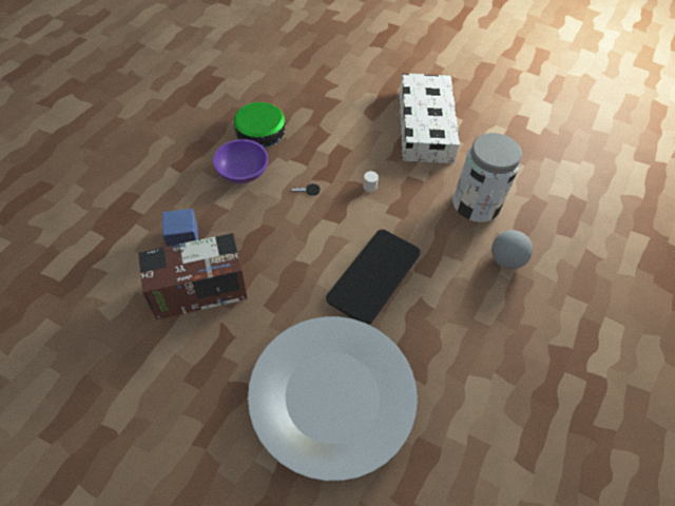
Does the box seen at (428, 119) fall at a range of less than 390 mm from the camera? No
Which object lies further away from the lens, the spot at pixel (94, 459) or the jar seen at (486, 176)? jar seen at (486, 176)
Work out which of the spot at pixel (369, 39) and the plate seen at (332, 399) is closer to the camera. plate seen at (332, 399)
Camera-wise, the spot at pixel (437, 147) or the spot at pixel (307, 345), which is closer? spot at pixel (307, 345)
Does the phone seen at (372, 276) sit beyond the 1500 mm mark from the camera? No
